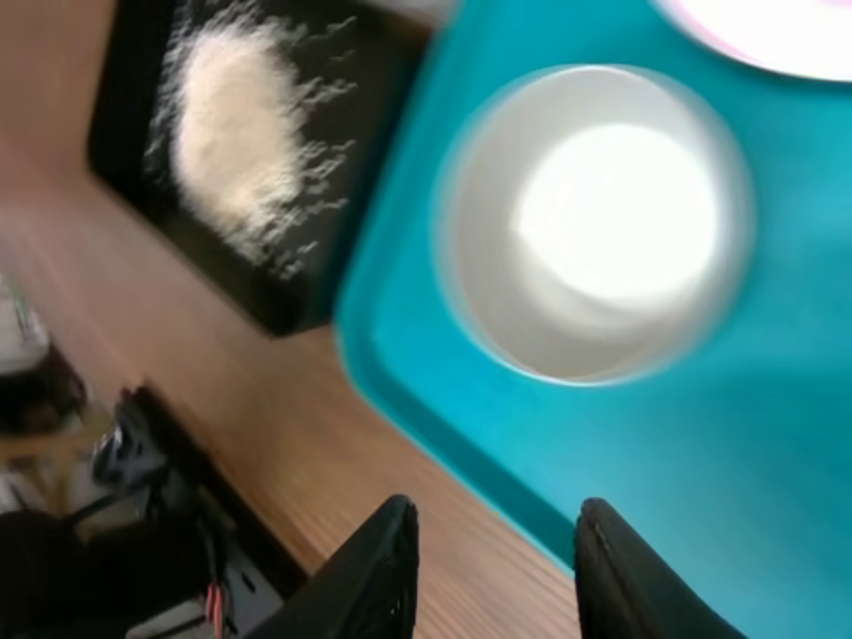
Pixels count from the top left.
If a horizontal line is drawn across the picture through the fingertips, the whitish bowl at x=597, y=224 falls above it.
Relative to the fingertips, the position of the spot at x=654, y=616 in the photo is lower.
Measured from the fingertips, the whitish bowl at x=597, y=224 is 186 mm away.
